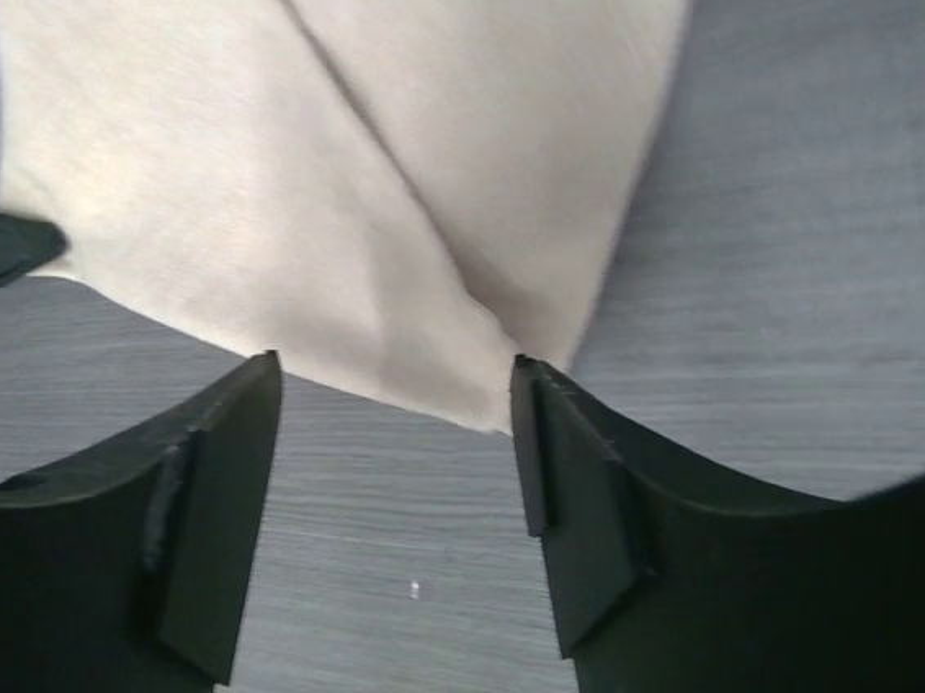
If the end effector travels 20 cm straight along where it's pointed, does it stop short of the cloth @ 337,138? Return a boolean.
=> False
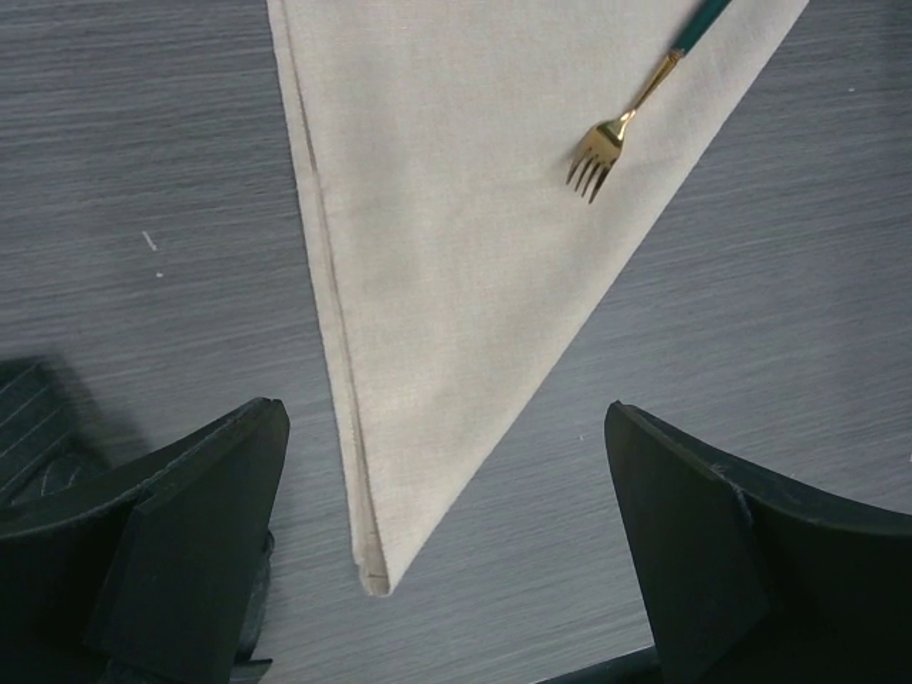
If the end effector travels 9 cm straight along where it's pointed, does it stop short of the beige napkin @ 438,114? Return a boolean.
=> True
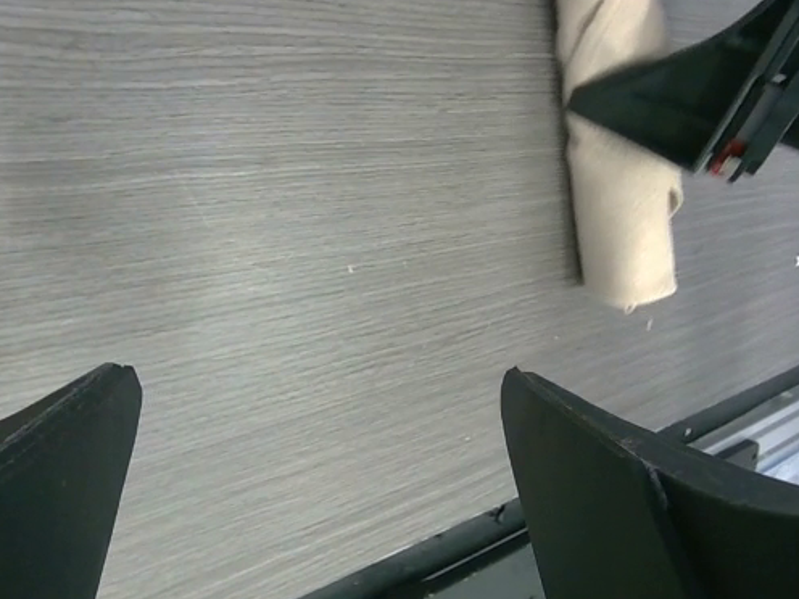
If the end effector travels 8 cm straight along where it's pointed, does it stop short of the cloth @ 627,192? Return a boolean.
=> True
